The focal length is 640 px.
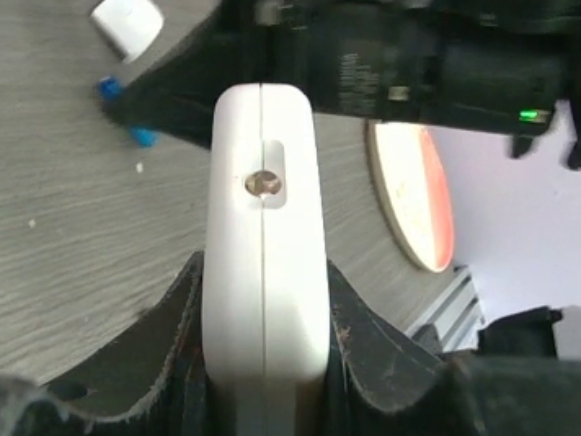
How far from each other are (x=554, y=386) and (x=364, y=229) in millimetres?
555

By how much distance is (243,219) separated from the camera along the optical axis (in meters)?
0.095

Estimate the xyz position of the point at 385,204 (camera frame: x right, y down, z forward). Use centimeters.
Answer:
(9.4, -1.3, 63.4)

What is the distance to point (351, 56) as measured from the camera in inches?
10.22

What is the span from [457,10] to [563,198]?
0.606 meters

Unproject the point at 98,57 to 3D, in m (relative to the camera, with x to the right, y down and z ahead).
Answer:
(-0.102, -0.085, 0.335)

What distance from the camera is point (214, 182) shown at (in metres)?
0.101

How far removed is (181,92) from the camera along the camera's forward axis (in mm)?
298

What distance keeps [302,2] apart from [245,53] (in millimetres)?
34

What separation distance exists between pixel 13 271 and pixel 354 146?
16.02 inches

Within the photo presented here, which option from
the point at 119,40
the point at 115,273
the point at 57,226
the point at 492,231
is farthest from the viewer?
the point at 492,231

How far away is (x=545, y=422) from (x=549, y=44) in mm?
245

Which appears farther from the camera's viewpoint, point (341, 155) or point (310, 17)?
point (341, 155)

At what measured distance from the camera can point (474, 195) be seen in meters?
0.831

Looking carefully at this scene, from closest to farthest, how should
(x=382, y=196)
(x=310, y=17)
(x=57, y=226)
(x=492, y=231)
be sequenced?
(x=310, y=17)
(x=57, y=226)
(x=382, y=196)
(x=492, y=231)

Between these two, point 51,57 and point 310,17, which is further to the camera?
point 51,57

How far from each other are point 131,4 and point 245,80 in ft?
0.435

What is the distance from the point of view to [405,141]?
734 mm

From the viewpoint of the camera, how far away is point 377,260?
59.9 centimetres

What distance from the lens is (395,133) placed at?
0.707 meters

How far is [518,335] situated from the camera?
50.6 cm

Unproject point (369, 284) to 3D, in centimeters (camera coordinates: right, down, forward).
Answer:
(7.0, 5.8, 57.0)

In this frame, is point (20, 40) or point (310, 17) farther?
point (20, 40)
